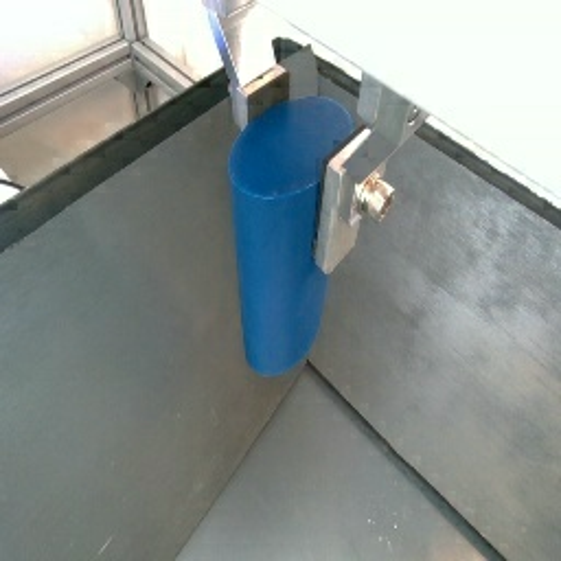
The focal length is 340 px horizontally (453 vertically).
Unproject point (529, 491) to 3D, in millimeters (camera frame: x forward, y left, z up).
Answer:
(283, -213, -131)

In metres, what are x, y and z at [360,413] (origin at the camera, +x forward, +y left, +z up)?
(0.337, -0.085, -0.096)

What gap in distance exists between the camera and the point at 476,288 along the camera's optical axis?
11.83 inches

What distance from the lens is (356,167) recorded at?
0.360 feet

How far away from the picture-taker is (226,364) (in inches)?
11.72

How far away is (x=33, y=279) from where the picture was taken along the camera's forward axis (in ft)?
0.689

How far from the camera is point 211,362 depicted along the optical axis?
0.288 metres

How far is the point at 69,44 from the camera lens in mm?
627

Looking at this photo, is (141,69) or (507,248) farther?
(141,69)

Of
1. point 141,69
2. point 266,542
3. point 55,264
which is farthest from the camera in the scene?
point 141,69

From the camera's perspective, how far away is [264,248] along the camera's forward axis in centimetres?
13.2

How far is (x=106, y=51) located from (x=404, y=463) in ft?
2.357

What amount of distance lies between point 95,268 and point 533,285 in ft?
1.124

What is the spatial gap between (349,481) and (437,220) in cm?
19.8

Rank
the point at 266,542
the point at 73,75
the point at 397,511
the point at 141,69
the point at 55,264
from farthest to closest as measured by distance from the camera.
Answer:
the point at 141,69, the point at 73,75, the point at 397,511, the point at 266,542, the point at 55,264

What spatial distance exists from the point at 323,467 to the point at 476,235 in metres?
0.211

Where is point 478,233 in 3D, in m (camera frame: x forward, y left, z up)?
(0.301, -0.181, 0.033)

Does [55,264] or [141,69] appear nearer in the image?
[55,264]

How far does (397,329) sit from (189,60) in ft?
1.888

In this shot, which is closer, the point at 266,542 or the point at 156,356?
the point at 156,356

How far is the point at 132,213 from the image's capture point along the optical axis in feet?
0.806

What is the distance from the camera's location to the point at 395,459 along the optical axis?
0.331 metres

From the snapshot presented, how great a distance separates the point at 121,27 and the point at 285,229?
0.726 metres
